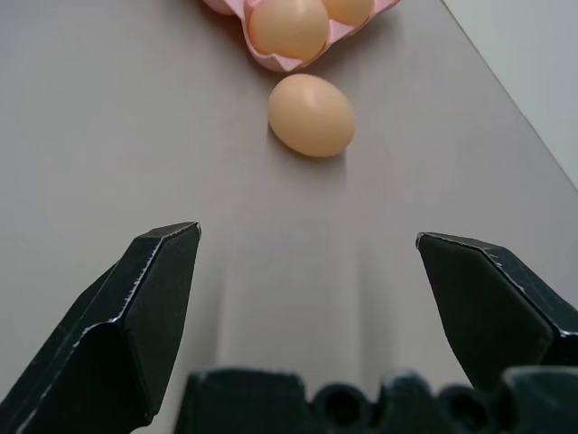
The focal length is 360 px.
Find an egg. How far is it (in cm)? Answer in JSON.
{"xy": [312, 117], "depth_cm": 16.7}
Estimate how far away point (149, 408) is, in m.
0.064
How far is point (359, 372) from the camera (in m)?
0.157
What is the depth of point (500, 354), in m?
0.067
